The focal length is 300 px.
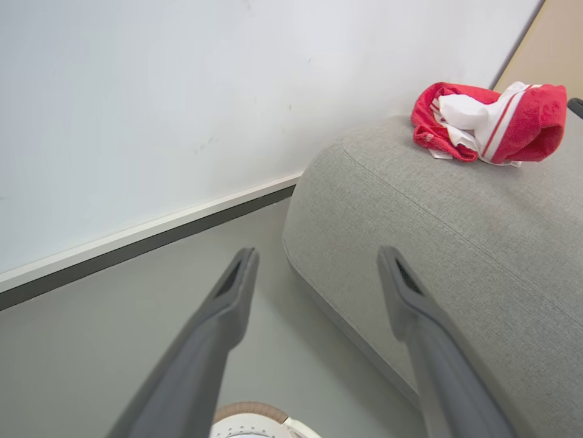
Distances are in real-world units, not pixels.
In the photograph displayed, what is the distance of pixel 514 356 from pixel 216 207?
565 millimetres

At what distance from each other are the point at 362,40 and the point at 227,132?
0.366m

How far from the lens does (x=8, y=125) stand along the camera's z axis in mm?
355

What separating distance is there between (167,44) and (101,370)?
0.476 meters

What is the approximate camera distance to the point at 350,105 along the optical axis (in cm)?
76.3

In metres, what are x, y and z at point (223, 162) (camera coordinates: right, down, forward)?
(-0.134, -0.112, 0.603)

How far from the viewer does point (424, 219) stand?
1.092 feet

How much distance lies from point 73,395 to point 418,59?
1053 mm

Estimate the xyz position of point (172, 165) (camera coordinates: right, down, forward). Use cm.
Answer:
(-20.7, -9.2, 53.4)

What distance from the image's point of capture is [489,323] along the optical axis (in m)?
0.289

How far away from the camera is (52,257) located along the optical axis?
485mm

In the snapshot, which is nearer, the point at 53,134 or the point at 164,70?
the point at 53,134

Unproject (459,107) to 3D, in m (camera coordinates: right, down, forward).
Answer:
(0.220, -0.146, 0.376)

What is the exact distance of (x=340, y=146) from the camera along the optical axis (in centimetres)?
41.6

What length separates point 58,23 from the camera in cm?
33.1

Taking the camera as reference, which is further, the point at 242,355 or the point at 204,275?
the point at 204,275

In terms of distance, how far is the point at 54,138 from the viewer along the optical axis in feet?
1.298

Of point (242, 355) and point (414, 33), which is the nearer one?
point (242, 355)

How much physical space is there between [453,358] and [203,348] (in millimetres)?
56

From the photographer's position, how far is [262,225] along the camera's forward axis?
2.392 feet

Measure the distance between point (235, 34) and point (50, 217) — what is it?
1.280 ft

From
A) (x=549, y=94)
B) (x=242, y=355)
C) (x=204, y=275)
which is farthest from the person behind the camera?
(x=204, y=275)

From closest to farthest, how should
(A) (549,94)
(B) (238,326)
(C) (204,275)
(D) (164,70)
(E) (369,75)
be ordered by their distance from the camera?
(B) (238,326) < (A) (549,94) < (D) (164,70) < (C) (204,275) < (E) (369,75)
